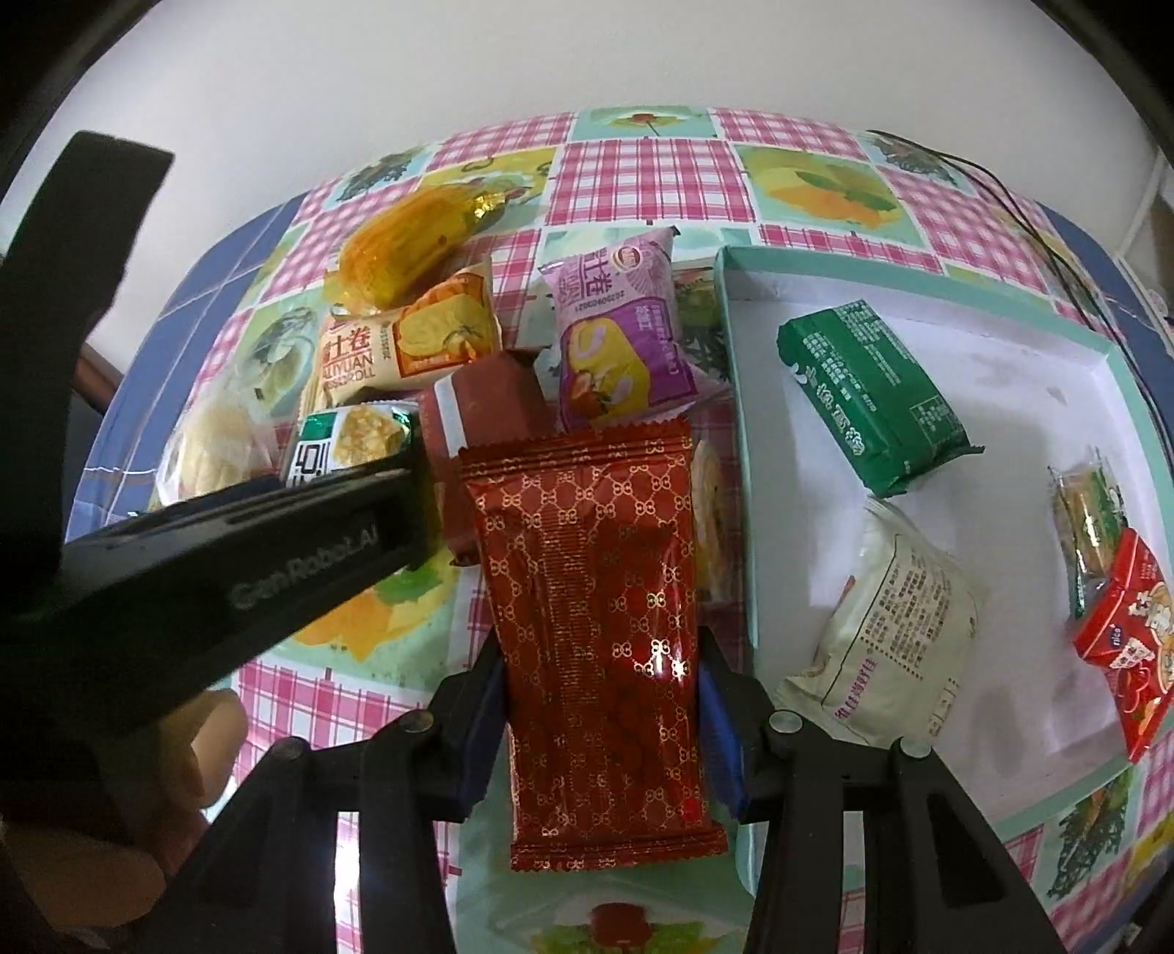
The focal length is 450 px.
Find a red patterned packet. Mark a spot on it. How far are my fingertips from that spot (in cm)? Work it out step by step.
Where the fingertips would meet: pixel (598, 641), depth ≈ 12.9 cm
Red patterned packet: pixel (599, 632), depth ≈ 10.3 cm
Ahead = object depth - fingertip depth = 10.3 - 12.9 = -2.6 cm
Right of the fingertips ≈ 0.0 cm
Down from the fingertips ≈ -1.0 cm
Straight-line distance = √(ahead² + right² + down²) = √((-2.6)² + 0.0² + (-1.0)²) = 2.8 cm
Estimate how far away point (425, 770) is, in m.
0.067
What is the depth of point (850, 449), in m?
0.143
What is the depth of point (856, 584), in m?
0.125
